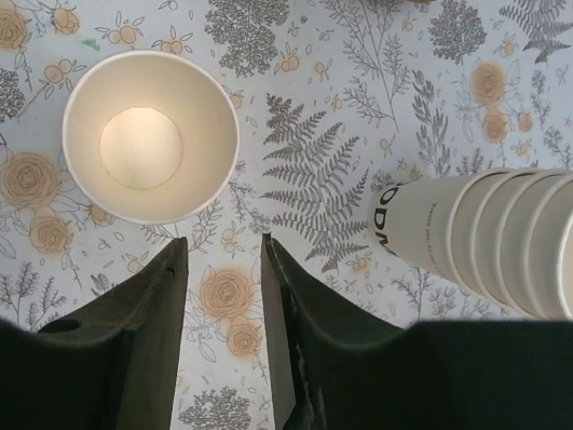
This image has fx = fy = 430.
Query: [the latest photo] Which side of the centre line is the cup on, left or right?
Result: left
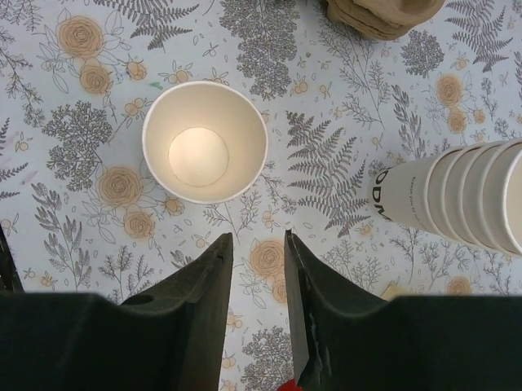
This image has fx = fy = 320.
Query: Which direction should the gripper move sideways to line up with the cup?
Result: right
